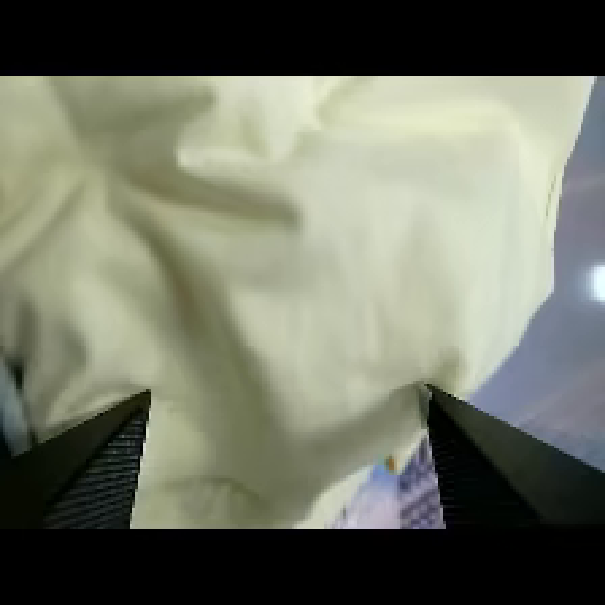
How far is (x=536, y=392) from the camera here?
261 mm

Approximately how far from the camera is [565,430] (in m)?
0.265
